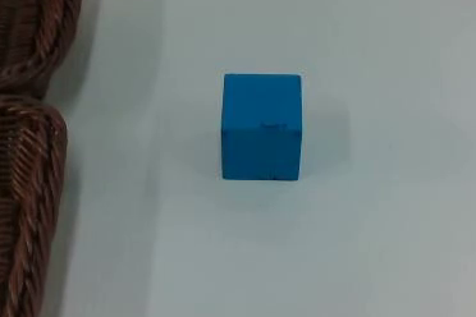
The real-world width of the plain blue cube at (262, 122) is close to 4.7 cm.
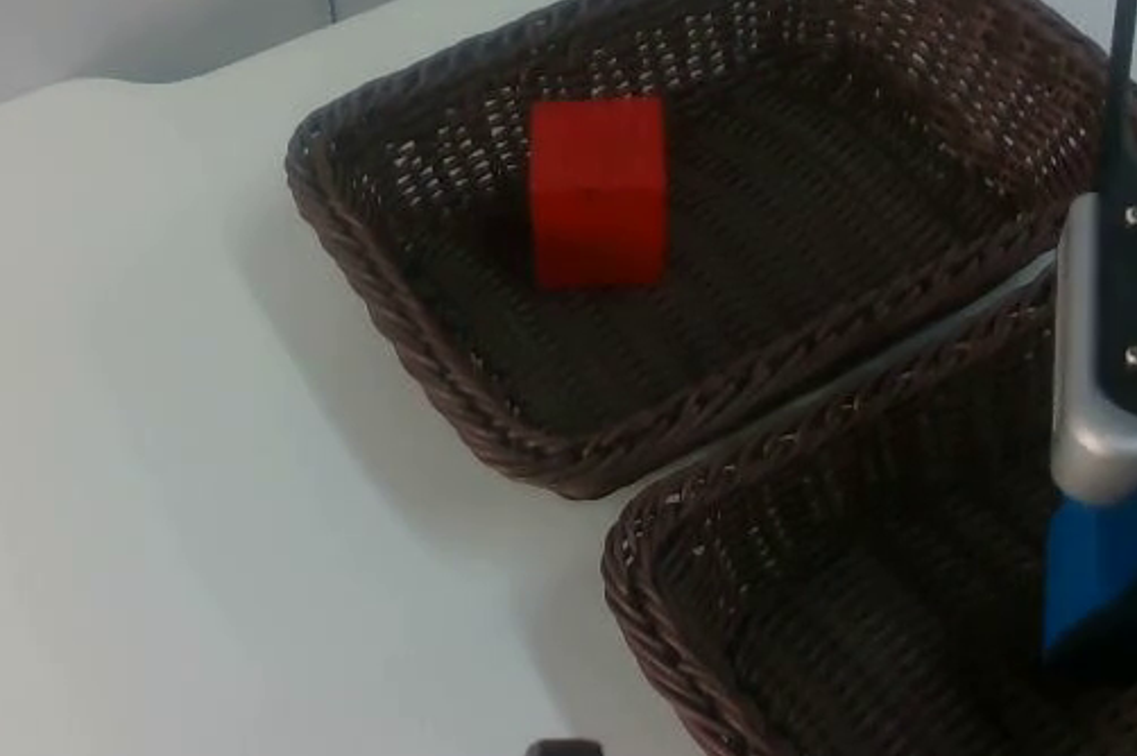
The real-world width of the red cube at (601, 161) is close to 4.8 cm.
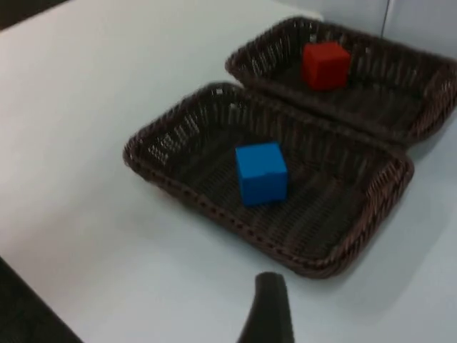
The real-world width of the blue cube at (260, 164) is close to 5.3 cm.
